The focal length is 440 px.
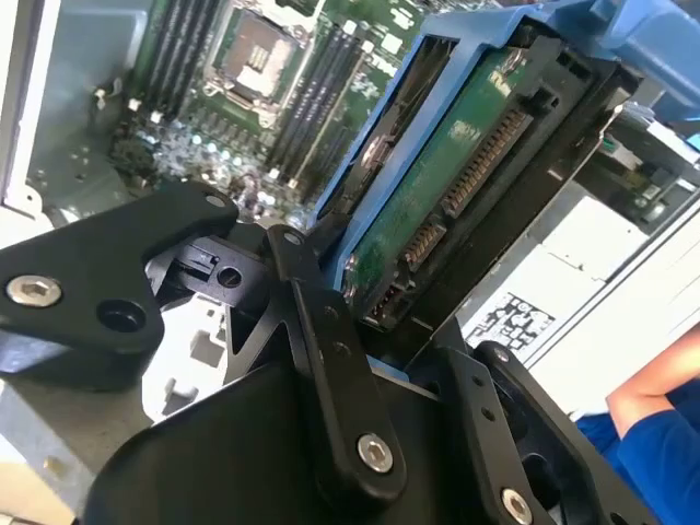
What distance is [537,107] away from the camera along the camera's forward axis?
0.300 ft

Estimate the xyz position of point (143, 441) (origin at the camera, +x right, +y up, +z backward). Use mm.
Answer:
(-28, -25, -59)

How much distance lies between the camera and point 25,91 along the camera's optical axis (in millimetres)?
266

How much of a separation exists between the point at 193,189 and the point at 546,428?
103 mm

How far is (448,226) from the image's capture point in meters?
0.103

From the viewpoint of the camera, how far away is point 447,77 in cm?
11.8

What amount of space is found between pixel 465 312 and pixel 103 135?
359mm

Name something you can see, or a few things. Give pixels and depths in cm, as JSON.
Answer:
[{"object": "disk", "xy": [459, 186], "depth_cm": 10.1}, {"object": "blue sleeve", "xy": [644, 439], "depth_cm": 75.6}]

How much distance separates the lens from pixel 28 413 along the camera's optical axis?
0.198 ft

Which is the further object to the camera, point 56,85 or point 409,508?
point 56,85

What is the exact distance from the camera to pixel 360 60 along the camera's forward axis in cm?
38.2

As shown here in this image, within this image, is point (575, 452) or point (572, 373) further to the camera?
point (572, 373)

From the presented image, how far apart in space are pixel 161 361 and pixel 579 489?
1.946 ft

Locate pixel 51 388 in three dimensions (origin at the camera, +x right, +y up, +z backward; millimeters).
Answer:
(-44, -19, -64)

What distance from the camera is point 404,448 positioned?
7.9cm

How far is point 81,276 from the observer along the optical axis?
7.1 cm

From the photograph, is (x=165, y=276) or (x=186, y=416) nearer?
(x=186, y=416)

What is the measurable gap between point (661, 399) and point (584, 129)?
911 mm
